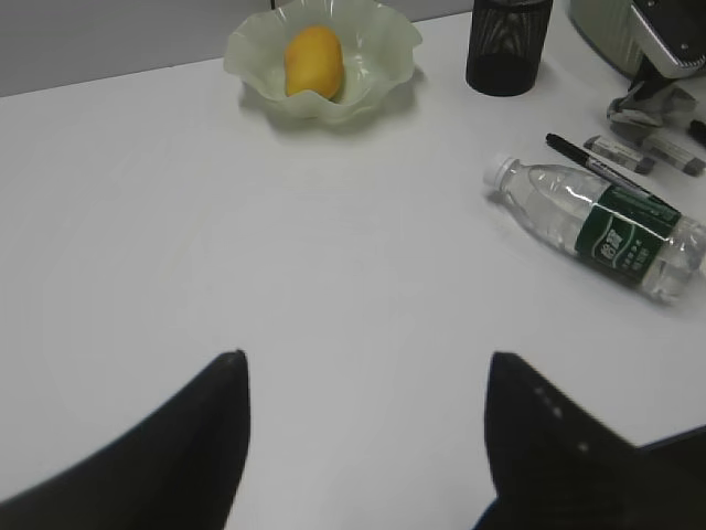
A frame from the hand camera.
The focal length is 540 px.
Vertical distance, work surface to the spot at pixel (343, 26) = 33 mm
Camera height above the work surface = 353 mm
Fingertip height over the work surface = 241 mm
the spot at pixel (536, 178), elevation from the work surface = 43 mm
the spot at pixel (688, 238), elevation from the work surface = 54 mm
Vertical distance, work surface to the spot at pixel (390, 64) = 22 mm
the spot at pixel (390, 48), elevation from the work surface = 32 mm
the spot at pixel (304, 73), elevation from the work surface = 45 mm
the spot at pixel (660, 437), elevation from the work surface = 0 mm
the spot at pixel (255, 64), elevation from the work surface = 30 mm
